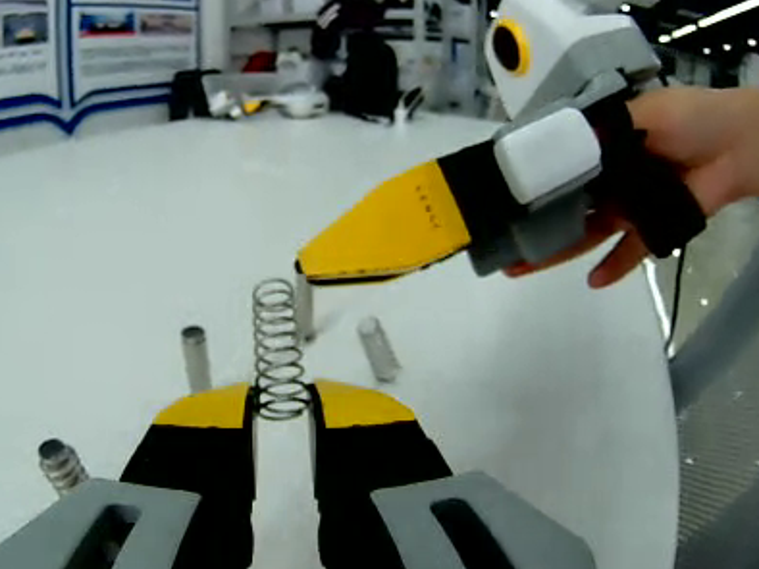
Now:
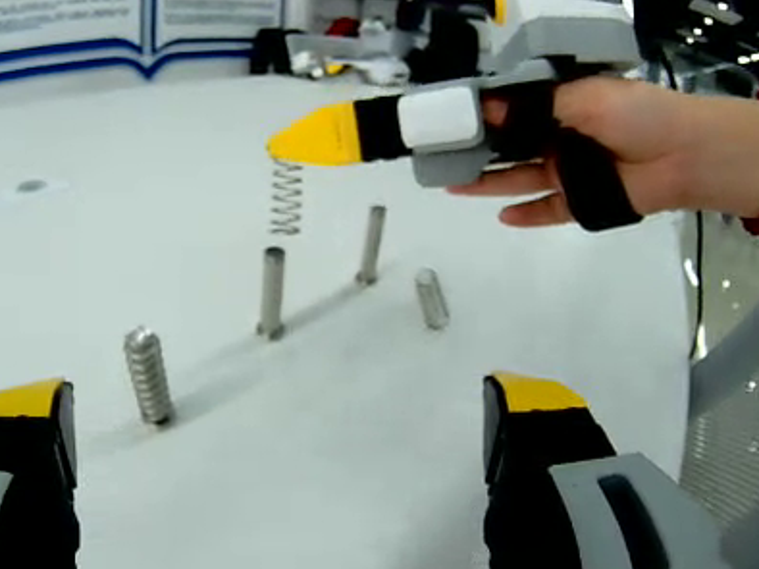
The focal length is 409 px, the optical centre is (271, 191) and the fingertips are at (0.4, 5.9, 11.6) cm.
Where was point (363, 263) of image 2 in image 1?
[298, 320]
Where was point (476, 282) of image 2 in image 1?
[420, 324]
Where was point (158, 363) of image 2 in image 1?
[80, 474]
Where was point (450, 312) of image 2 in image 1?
[399, 361]
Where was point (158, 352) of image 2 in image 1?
[76, 463]
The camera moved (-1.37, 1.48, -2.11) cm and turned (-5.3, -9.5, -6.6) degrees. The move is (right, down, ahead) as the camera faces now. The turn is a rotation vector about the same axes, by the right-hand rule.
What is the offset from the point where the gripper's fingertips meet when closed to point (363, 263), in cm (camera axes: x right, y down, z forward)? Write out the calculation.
Match in image 1: (298, 320)
Lens distortion: too large to triangulate
Depth: about 28.4 cm
Right of the camera: about 6.5 cm
Down from the camera: about 5.1 cm
From the fingertips = (right, down, depth) - fingertips = (6.5, 5.1, 28.4) - (0.4, 5.9, 11.6) = (6.1, -0.8, 16.8) cm
Is that point where the fingertips would close? no
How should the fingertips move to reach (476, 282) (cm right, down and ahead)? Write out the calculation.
Match in image 1: (420, 324)
Lens distortion: large, but it mostly cancels out here
Without the rotation = (420, 324) rotated by (5.3, 9.5, 6.6) degrees = (481, 312)
Shift in y = 312 - 282 = 30 px
Pixels from centre = 312 - 191 = 121 px
Depth = (focal length * move down - pixels from centre * move ahead) / shift = (409 * 1.48 - 121 * (-2.11)) / 30 = (605.32 - (-255.31)) / 30 = 860.63 / 30 = 28.7 cm
Right of the camera: about 16.1 cm
Down from the camera: about 7.1 cm
From the fingertips = (right, down, depth) - fingertips = (16.1, 7.1, 28.7) - (0.4, 5.9, 11.6) = (15.7, 1.2, 17.1) cm
Is that point where the fingertips would close? no
